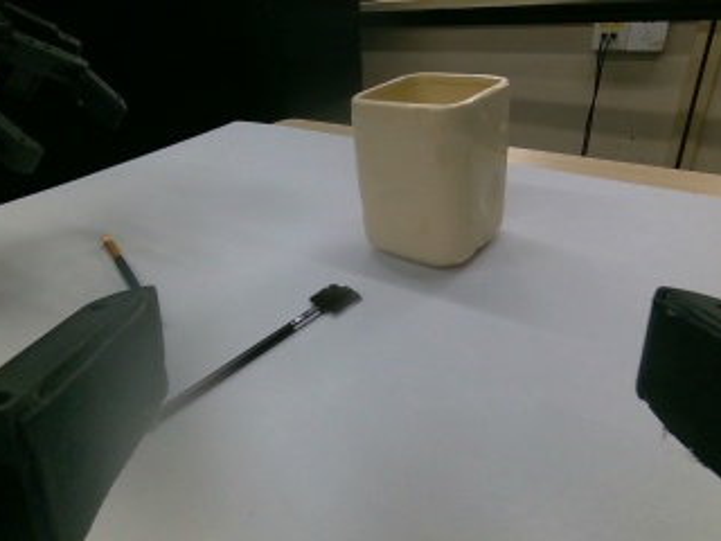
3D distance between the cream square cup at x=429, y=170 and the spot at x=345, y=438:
158 millimetres
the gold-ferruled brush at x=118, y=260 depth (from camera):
379 millimetres
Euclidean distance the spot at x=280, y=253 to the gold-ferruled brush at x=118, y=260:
129 millimetres
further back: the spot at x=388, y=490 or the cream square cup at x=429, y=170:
the cream square cup at x=429, y=170
